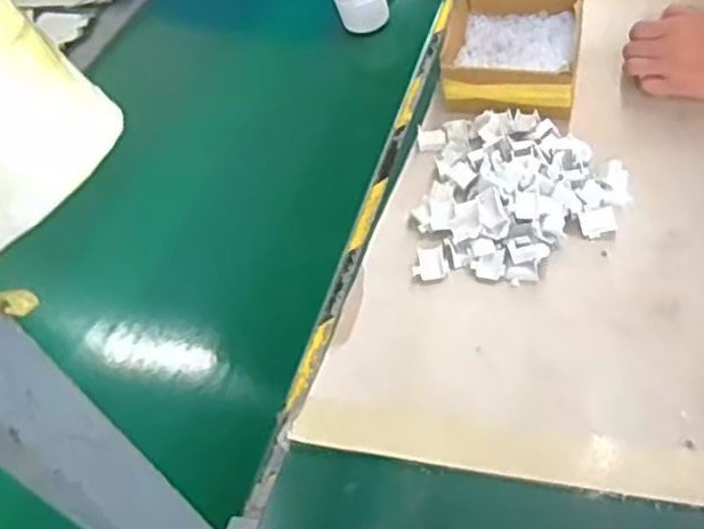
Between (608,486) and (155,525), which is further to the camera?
(608,486)

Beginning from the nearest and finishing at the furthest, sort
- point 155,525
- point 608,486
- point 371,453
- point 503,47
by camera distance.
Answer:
point 155,525 < point 608,486 < point 371,453 < point 503,47

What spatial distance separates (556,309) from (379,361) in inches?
5.74

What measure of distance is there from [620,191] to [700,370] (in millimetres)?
183

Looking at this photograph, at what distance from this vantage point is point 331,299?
63.6 cm

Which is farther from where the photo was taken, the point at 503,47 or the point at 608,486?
the point at 503,47

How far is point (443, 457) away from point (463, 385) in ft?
0.186

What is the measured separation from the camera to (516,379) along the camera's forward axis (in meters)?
0.541

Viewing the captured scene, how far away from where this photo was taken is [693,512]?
0.456 metres

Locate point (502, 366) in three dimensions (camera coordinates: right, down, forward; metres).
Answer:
(0.118, 0.076, 0.550)

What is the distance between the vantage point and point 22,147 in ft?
0.843

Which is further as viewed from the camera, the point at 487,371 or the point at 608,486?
the point at 487,371

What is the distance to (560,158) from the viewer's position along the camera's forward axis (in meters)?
0.643

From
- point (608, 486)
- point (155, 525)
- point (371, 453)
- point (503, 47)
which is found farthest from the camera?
point (503, 47)

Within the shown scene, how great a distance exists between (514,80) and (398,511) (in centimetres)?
42.3

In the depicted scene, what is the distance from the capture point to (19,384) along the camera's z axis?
0.299m

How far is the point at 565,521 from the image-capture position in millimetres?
475

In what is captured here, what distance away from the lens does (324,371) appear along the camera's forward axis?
0.587 m

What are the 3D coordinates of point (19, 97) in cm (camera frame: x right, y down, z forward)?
(-10.3, -5.5, 25.5)

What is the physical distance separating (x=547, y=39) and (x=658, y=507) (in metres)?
0.515

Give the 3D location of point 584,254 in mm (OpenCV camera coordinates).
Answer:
(202, -8, 600)

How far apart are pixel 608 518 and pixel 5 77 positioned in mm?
418

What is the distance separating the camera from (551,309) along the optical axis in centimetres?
57.2
